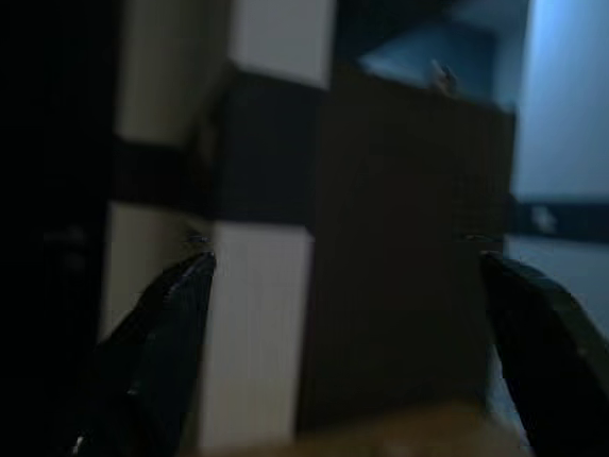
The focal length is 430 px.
When pixel column 129, row 153 and pixel column 145, row 361 are compared by camera distance, the farther is pixel column 129, row 153.
The depth at pixel column 252, row 38 is 59.1 cm.
The picture puts pixel column 168, row 151 at a depth of 85.6 cm.
